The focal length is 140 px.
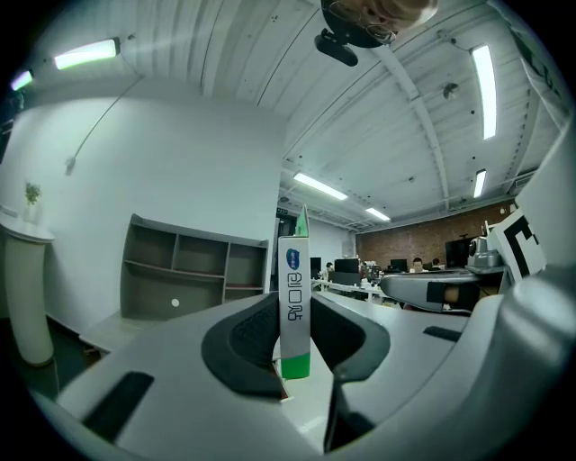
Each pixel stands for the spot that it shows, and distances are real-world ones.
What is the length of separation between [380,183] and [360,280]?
2052mm

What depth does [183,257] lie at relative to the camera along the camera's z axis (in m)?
0.717

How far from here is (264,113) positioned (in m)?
1.251

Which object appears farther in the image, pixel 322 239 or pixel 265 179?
pixel 322 239

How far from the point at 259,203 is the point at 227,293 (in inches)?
27.72

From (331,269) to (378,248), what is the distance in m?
2.810

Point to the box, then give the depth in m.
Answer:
[294, 305], 0.099 m

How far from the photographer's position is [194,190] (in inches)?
31.91

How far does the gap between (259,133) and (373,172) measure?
219.8cm

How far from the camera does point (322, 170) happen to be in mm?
2408

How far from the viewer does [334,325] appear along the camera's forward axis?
75 mm

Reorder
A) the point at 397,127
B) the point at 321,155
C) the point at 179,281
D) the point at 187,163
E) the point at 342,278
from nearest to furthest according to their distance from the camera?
1. the point at 179,281
2. the point at 187,163
3. the point at 397,127
4. the point at 321,155
5. the point at 342,278

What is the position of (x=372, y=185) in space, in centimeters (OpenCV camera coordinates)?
(183.2, -94.1, 264.5)

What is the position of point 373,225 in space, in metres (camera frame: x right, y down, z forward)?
(3.253, -0.087, 4.761)

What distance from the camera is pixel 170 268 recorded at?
649 mm

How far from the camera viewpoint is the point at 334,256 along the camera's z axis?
4.761 meters

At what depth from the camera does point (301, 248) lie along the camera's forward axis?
107mm

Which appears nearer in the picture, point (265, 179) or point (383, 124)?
point (265, 179)
